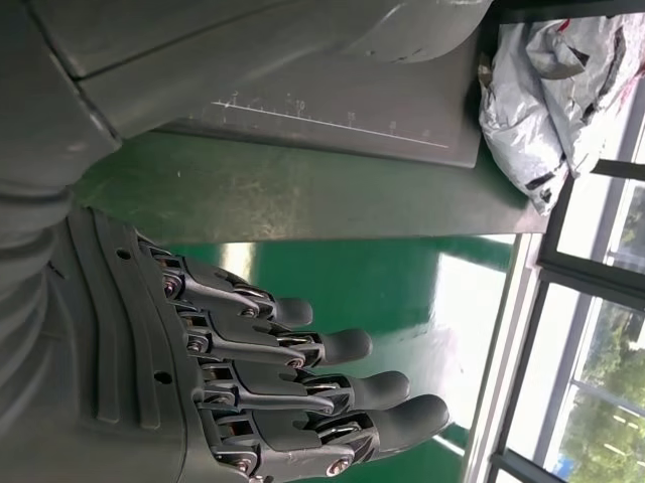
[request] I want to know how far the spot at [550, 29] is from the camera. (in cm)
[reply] 36.2
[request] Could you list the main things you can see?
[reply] Robot hand, plastic-wrapped parcel, table, dark mat, floor, windows
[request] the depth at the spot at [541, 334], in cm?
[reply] 224.5
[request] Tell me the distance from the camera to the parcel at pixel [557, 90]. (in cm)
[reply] 37.8
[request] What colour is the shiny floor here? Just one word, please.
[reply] Green
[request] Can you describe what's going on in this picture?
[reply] A dark robotic hand with jointed fingers reaches into view beside a table with a dark mat on it. A crumpled plastic package sits near the table's edge. Sunlight comes in through large windows, with greenery outside.
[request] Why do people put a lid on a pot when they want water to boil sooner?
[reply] A lid traps heat and steam, so the water warms up faster.
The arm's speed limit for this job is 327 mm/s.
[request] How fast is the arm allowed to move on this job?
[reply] The arm may move at up to 327 mm/s.
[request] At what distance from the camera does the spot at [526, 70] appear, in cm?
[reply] 38.1
